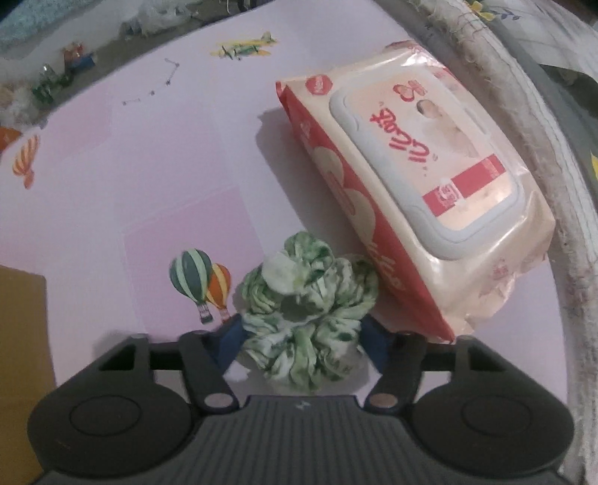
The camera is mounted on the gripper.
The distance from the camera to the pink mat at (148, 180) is 177 mm.
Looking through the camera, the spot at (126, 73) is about 213 mm away.
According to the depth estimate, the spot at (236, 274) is 163 mm from the camera.
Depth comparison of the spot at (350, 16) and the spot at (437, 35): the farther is the spot at (350, 16).
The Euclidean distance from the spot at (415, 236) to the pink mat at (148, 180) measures 180 mm.
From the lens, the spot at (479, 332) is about 149 mm away.
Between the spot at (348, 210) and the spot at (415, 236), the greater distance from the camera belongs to the spot at (348, 210).
